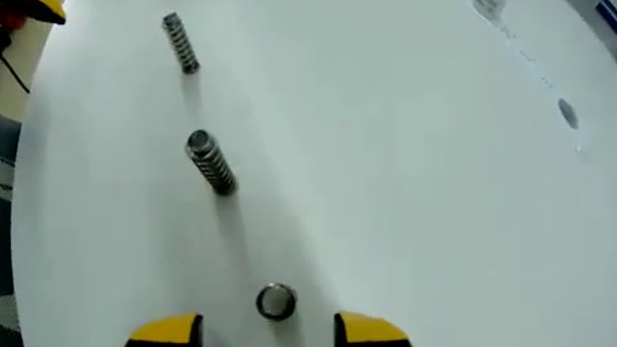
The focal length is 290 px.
the small metal pin seen at 278,300 - width (centimeters)	2.2
more remote of the small metal pin seen at 278,300 and the small steel spring seen at 172,25	small steel spring
est. distance the small steel spring seen at 172,25 to the small metal pin seen at 278,300 (centimeters)	20.0
